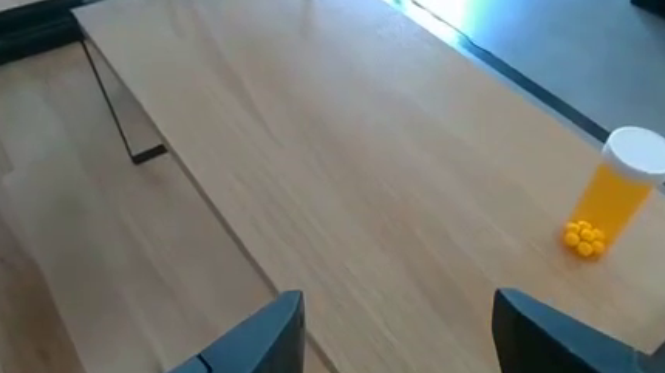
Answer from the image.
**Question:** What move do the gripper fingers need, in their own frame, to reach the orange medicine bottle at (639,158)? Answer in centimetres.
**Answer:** 9.6 cm to the right, 1.2 cm up and 9.2 cm forward

